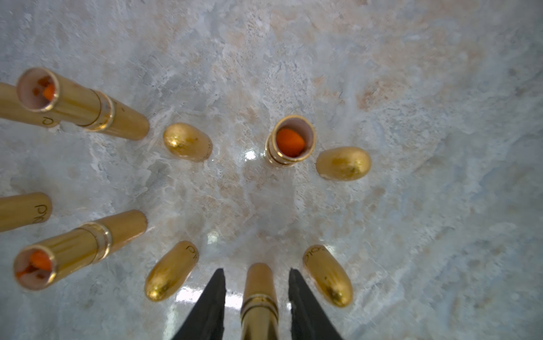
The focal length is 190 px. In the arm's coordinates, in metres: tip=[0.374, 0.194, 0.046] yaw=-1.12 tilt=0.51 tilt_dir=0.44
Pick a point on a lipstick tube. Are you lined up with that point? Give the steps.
Lipstick tube: pixel (260, 295)
Where the gripper would land: (260, 251)
Gap right in the picture ≈ 0.000 m
Gap up in the picture ≈ -0.008 m
Picture right, in the arm's axes = (cos(yaw), sin(yaw)) = (cos(-1.12), sin(-1.12)) = (0.436, -0.900)
Picture up, in the arm's axes = (-sin(yaw), cos(yaw)) = (0.900, 0.436)
Move = gap right × picture right + gap up × picture up = 0.000 × (0.436, -0.900) + (-0.008) × (0.900, 0.436) = (-0.007, -0.003) m
Target = tip + move = (0.374, 0.194) + (-0.007, -0.003) = (0.367, 0.191) m
Length of the move = √((-0.007)² + (-0.003)²) = 0.008 m
Lined up (within 0.02 m)? 0.008 < 0.02, so yes
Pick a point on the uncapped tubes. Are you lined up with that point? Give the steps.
Uncapped tubes: pixel (291, 141)
Where the gripper would land: (260, 251)
Gap right in the picture ≈ 0.010 m
Gap up in the picture ≈ 0.061 m
Picture right, in the arm's axes = (cos(yaw), sin(yaw)) = (cos(-1.12), sin(-1.12)) = (0.436, -0.900)
Picture up, in the arm's axes = (-sin(yaw), cos(yaw)) = (0.900, 0.436)
Move = gap right × picture right + gap up × picture up = 0.010 × (0.436, -0.900) + 0.061 × (0.900, 0.436) = (0.059, 0.018) m
Target = tip + move = (0.374, 0.194) + (0.059, 0.018) = (0.433, 0.212) m
Length of the move = √(0.059² + 0.018²) = 0.062 m
Lined up (within 0.02 m)? 0.062 ≥ 0.02, so no
